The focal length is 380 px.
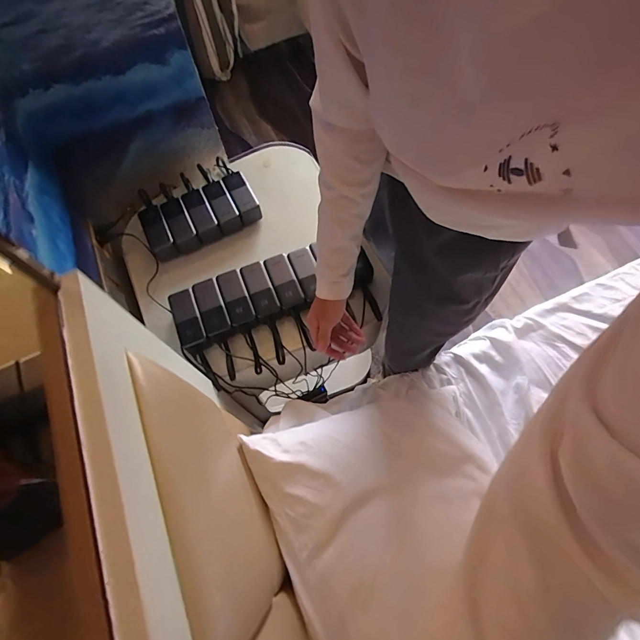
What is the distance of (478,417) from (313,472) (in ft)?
1.194

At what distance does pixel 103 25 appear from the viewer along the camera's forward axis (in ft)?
2.242

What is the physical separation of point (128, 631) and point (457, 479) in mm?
513

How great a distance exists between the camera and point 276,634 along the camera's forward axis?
0.498 metres

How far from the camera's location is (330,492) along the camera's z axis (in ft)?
1.973

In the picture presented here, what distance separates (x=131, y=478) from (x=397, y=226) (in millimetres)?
463

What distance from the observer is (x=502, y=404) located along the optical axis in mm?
769

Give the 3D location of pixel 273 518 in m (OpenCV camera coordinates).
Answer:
(-0.074, 0.317, 0.604)

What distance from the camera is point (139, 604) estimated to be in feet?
0.899

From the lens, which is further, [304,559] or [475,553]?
[304,559]

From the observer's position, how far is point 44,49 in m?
0.674

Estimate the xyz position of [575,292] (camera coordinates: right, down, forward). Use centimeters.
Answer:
(58.8, -6.2, 87.0)

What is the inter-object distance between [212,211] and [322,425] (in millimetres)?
531

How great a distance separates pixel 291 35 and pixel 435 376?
173.3 cm

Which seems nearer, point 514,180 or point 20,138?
point 514,180

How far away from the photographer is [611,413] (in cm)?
20.8

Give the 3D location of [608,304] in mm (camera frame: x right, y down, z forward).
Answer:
(640, -33, 839)

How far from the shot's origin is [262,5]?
1.601 metres

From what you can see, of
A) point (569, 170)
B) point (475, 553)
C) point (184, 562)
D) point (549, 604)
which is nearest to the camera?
point (569, 170)

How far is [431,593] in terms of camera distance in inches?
20.20

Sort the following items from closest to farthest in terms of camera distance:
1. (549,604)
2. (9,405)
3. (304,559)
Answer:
(549,604), (304,559), (9,405)

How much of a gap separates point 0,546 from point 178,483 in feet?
1.732
